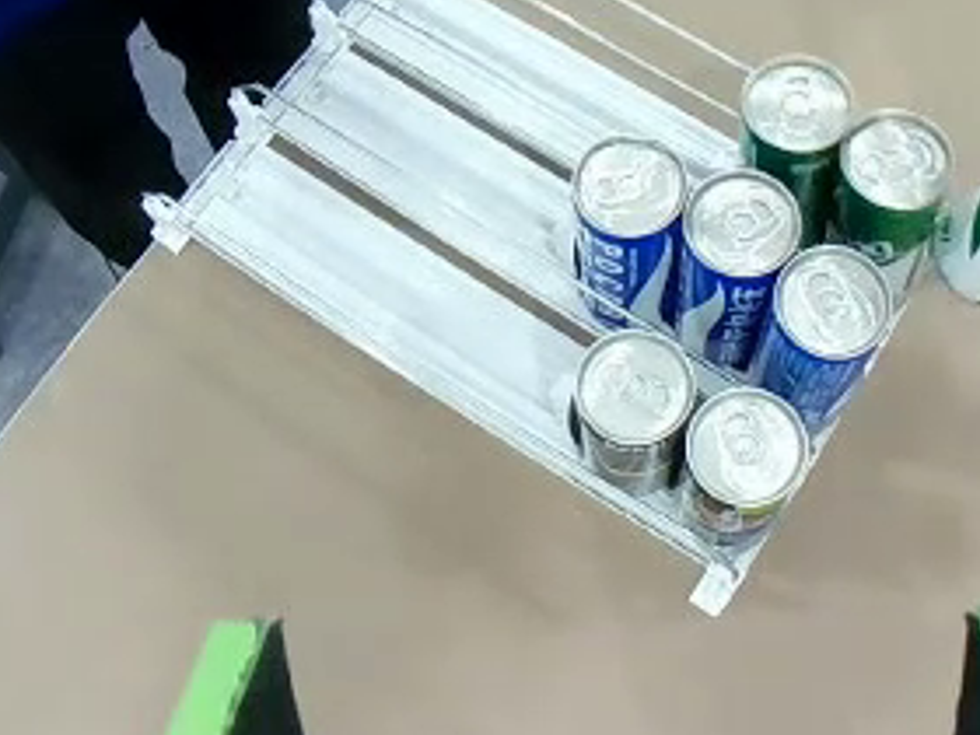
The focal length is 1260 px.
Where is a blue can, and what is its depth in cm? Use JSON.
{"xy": [824, 330], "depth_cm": 52.9}
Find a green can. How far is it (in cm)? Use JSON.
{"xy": [792, 96], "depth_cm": 57.5}
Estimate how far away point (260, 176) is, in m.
0.705
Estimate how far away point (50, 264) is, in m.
1.638
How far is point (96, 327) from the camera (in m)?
0.672
